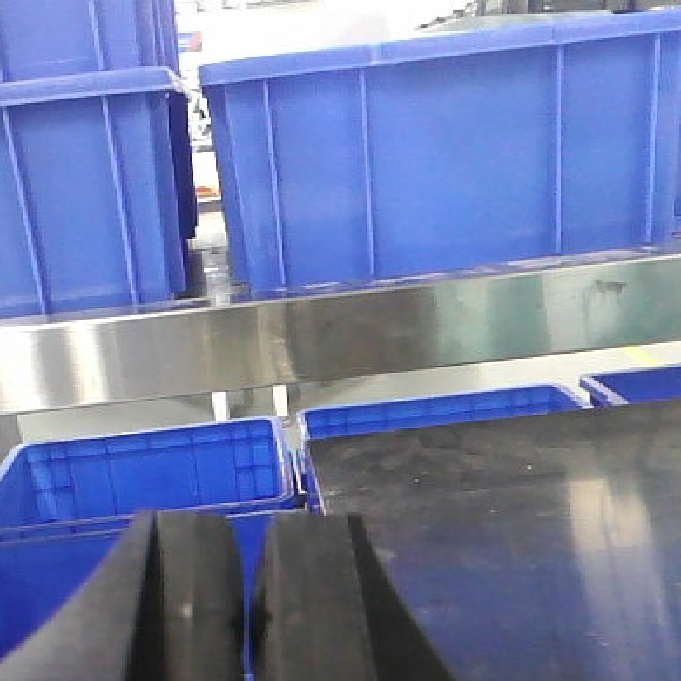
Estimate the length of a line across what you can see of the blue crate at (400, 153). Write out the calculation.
Physical span: about 32.3 cm
Endpoints: (222, 177), (677, 116)
Span in the image = sqrt((677 - 222)^2 + (177 - 116)^2) = 459 px
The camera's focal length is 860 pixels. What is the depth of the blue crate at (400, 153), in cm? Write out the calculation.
Distance from the camera = focal length * physical span / span in the image = 860 * 32.3 / 459 = 60.5 cm
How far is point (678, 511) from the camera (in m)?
0.459
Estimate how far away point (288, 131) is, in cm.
60.2
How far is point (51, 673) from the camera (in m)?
0.079
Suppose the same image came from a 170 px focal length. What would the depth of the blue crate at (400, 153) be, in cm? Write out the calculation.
Distance from the camera = focal length * physical span / span in the image = 170 * 32.3 / 459 = 12.0 cm
